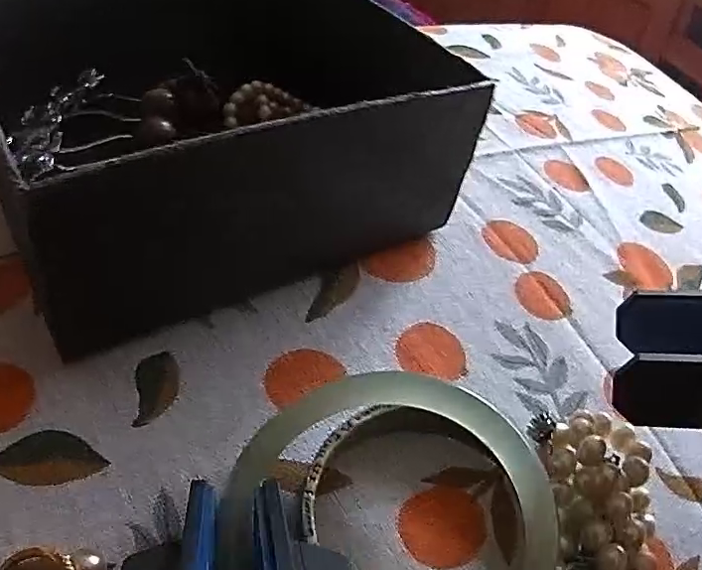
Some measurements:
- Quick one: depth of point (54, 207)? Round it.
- 0.10 metres.
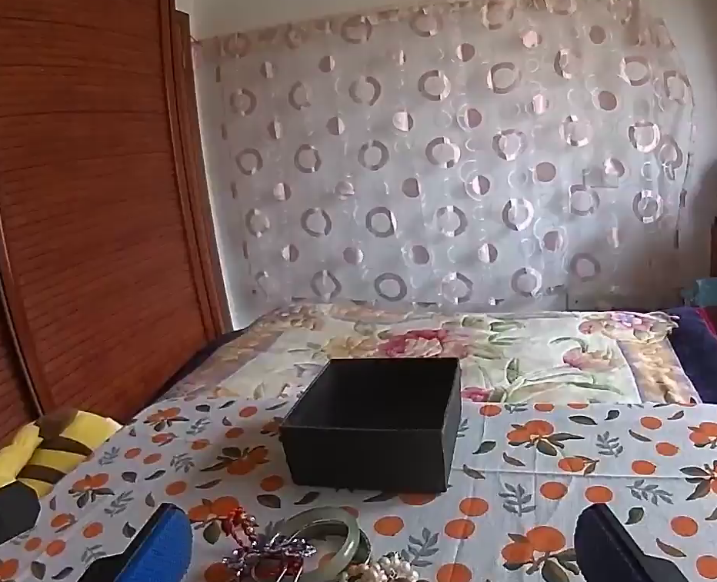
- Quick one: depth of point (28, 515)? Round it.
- 0.13 metres.
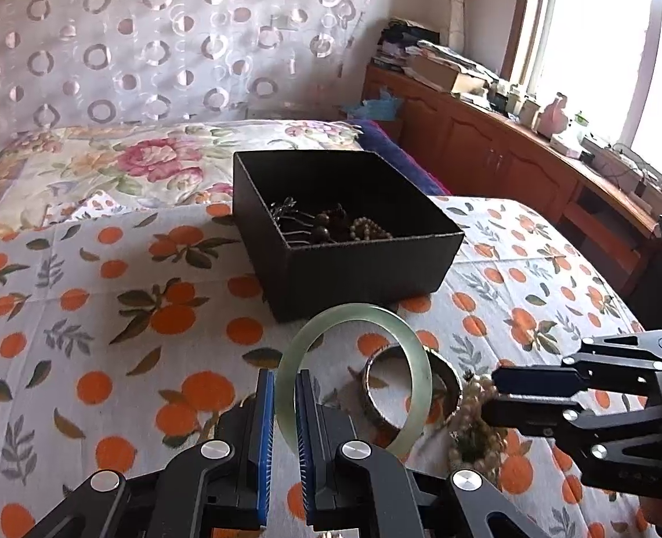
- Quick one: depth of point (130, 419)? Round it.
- 0.14 metres.
